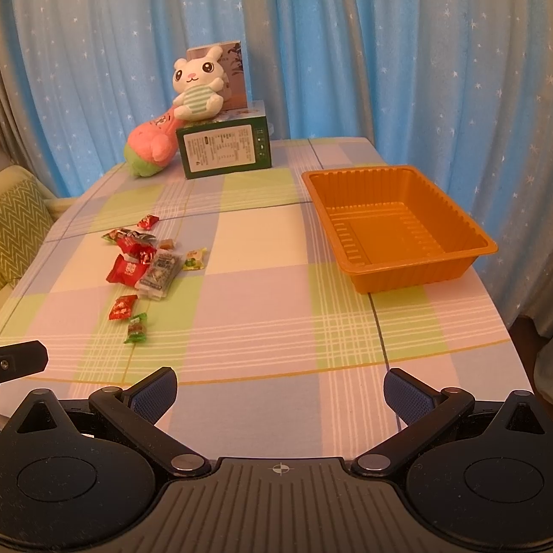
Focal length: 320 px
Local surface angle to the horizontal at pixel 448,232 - 75°
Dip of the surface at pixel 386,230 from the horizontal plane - 0°
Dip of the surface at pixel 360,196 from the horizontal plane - 73°
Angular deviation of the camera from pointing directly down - 49°
